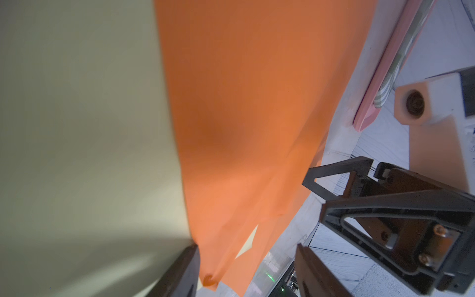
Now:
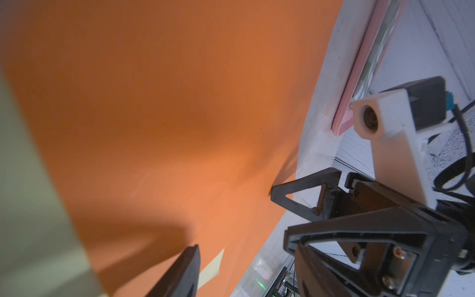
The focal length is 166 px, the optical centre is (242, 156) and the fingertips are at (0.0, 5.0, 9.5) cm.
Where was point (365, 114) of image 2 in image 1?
[409, 99]
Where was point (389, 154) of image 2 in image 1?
[430, 141]
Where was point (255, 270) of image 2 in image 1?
[267, 264]
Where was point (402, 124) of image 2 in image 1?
[451, 109]
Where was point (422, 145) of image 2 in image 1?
[467, 134]
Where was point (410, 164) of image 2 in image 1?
[454, 151]
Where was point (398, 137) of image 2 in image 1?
[444, 122]
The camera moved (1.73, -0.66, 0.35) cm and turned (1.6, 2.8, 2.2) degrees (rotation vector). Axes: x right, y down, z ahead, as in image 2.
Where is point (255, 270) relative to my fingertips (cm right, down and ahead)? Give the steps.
Match in image 1: (267, 264)
Lens distortion: small
Corrected for the turn = (267, 264) rotated by (-1.6, -2.8, -2.2) degrees = (263, 269)
Parallax in x = 263 - 255 = 8 px, too small to triangulate
Estimated depth: about 26.9 cm
Right of the camera: about 2.1 cm
Down from the camera: about 17.2 cm
From the fingertips = (right, down, depth) - fingertips = (2.1, 17.2, 26.9) - (0.0, 5.0, 9.5) = (2.1, 12.2, 17.4) cm
Between the fingers? no
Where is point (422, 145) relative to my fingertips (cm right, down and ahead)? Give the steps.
Match in image 1: (467, 134)
Lens distortion: small
Corrected for the turn = (467, 134) rotated by (-1.6, -2.8, -2.2) degrees = (444, 132)
Parallax in x = 444 - 422 = 22 px
Pixels from centre = 444 - 242 = 202 px
Depth = (focal length * move right - pixels from centre * move ahead) / parallax = (166 * 1.73 - 202 * 0.35) / 22 = (287.18 - 70.7) / 22 = 216.48 / 22 = 9.8 cm
Right of the camera = (x - centre x) * depth / focal length = (422 - 242) * 9.8 / 166 = 10.6 cm
Down from the camera = (y - centre y) * depth / focal length = (145 - 156) * 9.8 / 166 = -0.6 cm
From the fingertips = (right, down, depth) - fingertips = (10.6, -0.6, 9.8) - (0.0, 5.0, 9.5) = (10.6, -5.6, 0.3) cm
Between the fingers? no
